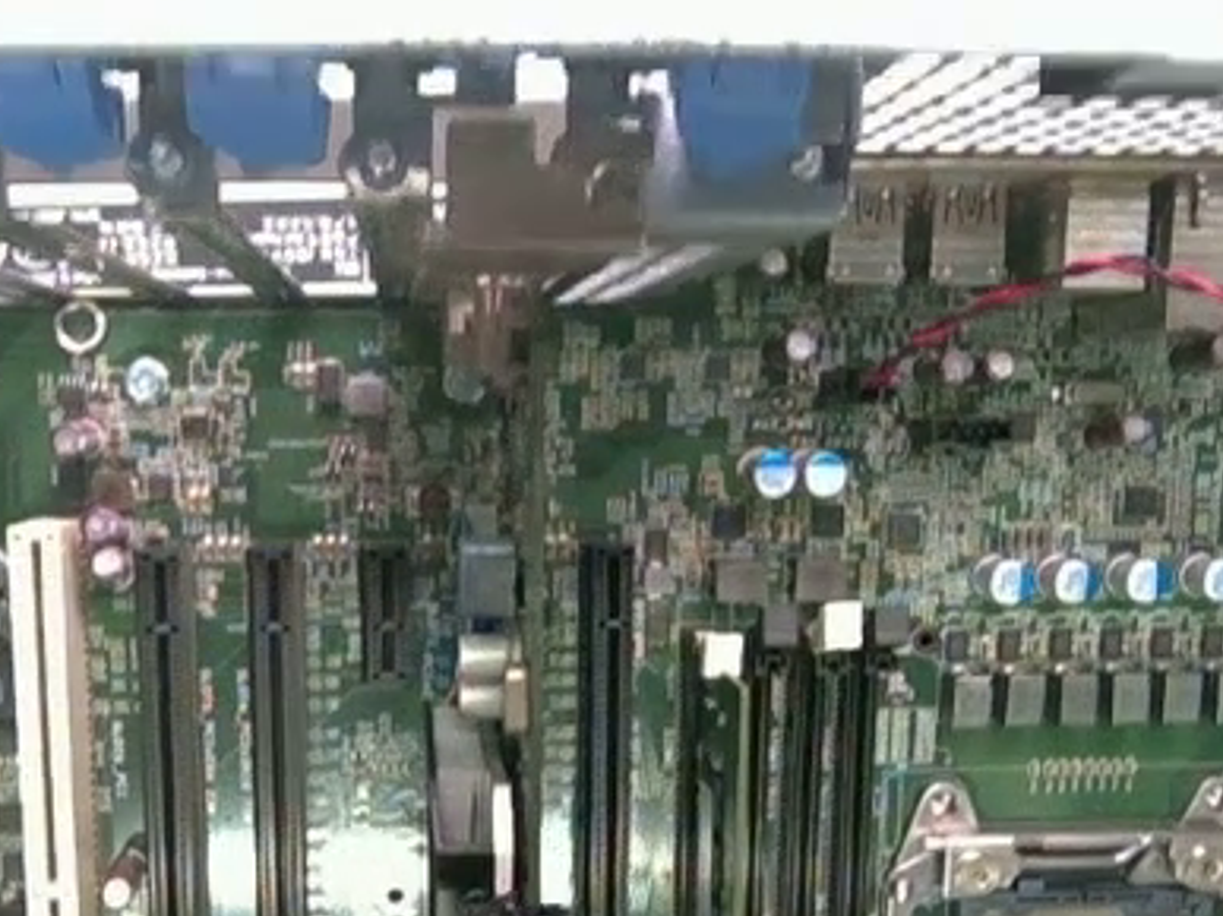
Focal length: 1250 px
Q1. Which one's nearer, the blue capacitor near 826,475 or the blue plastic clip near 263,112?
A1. the blue plastic clip

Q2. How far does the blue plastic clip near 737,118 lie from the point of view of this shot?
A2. around 10.8 centimetres

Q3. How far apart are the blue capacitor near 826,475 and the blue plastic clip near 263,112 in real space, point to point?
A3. around 14.5 centimetres

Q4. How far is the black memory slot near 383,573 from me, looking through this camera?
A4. around 23.0 centimetres

